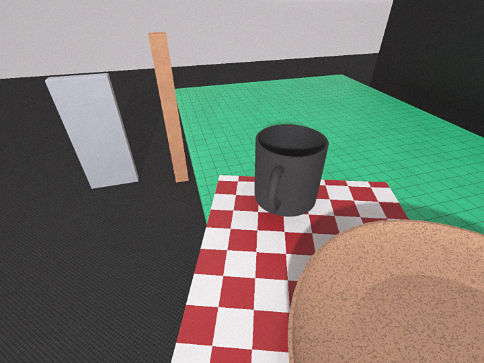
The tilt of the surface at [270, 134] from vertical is 0°.
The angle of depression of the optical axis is 36°.
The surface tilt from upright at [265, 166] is 0°.
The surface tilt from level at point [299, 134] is 90°.
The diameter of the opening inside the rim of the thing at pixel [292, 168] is 0.077 meters.
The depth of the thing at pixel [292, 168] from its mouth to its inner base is 0.081 meters.
